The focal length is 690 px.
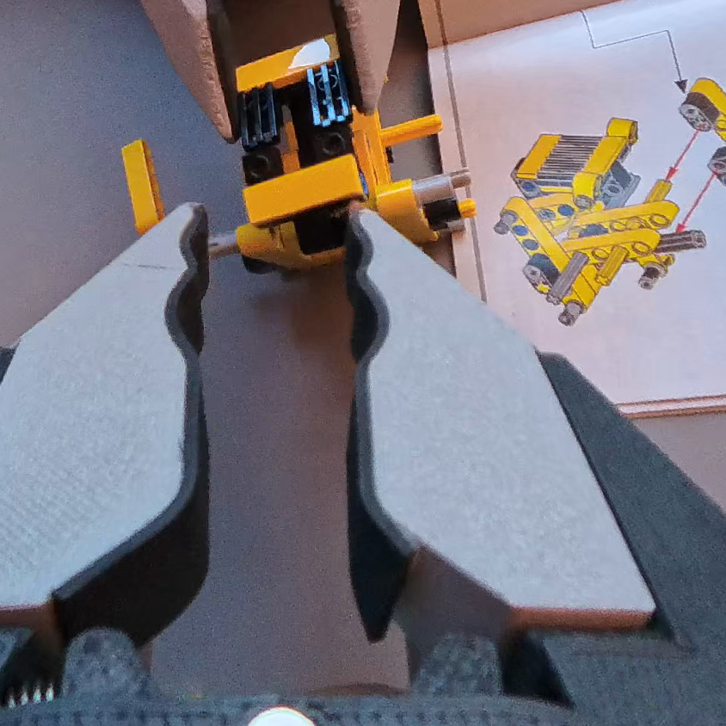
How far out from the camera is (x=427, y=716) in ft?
0.19

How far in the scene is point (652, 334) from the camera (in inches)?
7.02

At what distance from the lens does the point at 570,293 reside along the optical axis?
0.608ft

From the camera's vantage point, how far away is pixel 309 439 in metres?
0.19

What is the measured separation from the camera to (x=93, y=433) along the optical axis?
0.08 metres

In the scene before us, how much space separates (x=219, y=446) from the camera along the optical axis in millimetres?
200

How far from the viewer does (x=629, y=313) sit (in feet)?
0.59

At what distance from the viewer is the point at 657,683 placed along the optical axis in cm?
6.6
